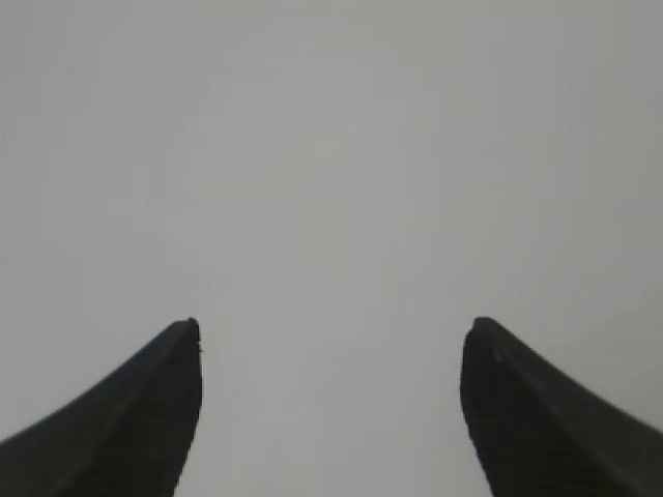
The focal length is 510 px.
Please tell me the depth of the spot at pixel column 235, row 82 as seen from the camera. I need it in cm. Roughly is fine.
55
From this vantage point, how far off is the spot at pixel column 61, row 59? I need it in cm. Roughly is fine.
55
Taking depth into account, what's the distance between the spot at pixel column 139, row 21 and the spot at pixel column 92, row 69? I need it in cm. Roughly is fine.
7
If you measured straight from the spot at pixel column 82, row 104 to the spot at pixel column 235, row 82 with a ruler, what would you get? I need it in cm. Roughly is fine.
17
